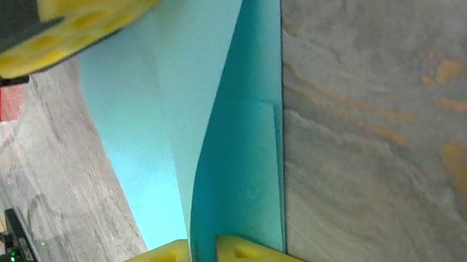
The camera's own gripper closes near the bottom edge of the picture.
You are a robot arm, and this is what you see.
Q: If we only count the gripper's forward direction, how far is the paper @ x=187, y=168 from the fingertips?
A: The paper @ x=187, y=168: 1.0 inches.
